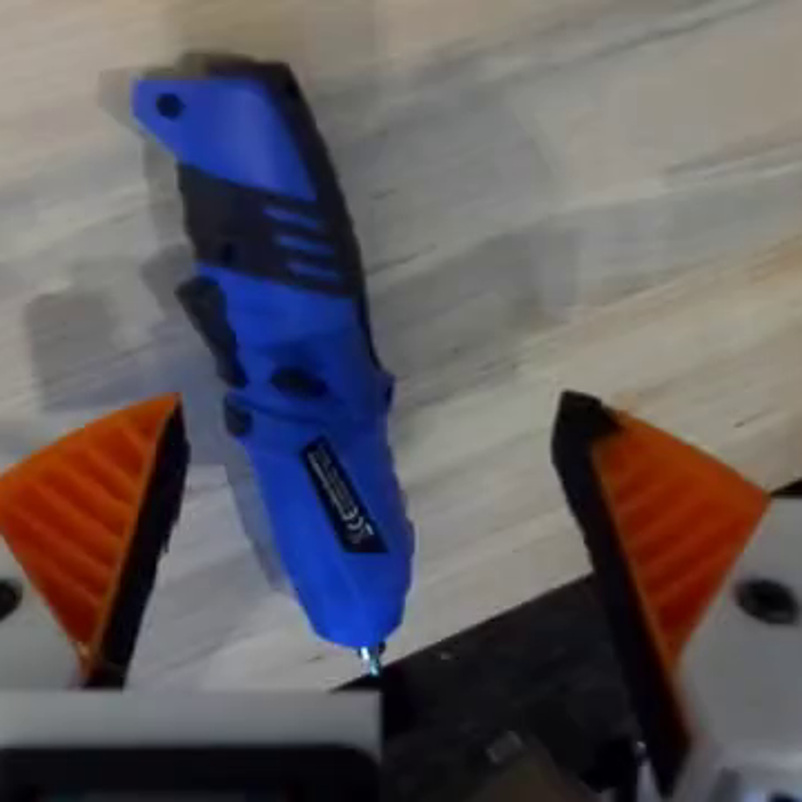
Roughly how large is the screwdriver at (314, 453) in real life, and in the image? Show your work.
Real size ≈ 22.0 cm
Opposite edges: (212, 55), (371, 674)
Size in pixels = √((371 - 212)² + (674 - 55)²) = 639 px
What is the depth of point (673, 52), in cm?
28.3
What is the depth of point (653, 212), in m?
0.306
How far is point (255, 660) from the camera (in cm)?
32.7
